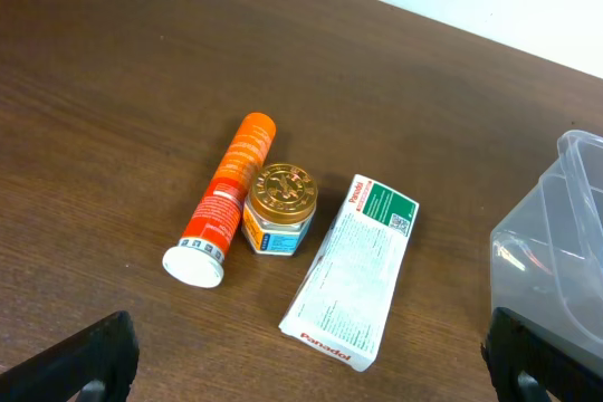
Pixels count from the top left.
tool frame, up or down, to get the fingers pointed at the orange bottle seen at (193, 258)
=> It's down in the gripper's frame.
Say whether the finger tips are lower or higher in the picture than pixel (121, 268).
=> In the picture, the finger tips appear lower than pixel (121, 268).
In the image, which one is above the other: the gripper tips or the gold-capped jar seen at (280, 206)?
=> The gold-capped jar seen at (280, 206) appears above the gripper tips in the image.
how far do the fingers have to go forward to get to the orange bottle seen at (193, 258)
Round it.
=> Looks like 9 cm.
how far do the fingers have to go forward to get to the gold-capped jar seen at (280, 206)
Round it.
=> Looks like 11 cm.
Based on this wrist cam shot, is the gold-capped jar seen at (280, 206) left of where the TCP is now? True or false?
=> true
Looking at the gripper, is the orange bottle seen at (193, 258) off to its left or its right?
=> The answer is left.
